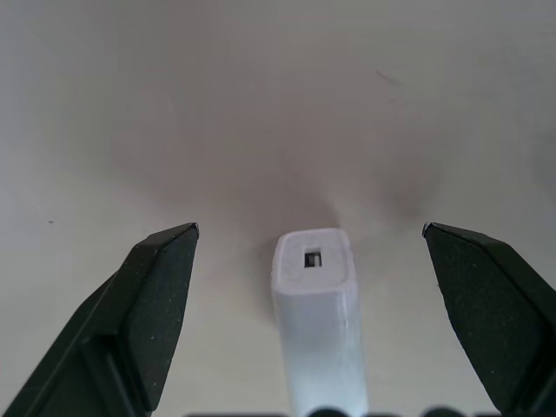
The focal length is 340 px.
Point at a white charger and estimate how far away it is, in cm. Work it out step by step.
Location: (313, 296)
Edges: (278, 328), (360, 320)
Span in the image = sqrt((360 - 278)^2 + (328 - 320)^2) = 82 px
True span ≈ 2.2 cm
Depth = focal length * true span / span in the image = 340 * 2.2 / 82 = 9.1 cm
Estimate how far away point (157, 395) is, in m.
0.071
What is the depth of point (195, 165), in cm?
10.2
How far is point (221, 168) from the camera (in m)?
0.101
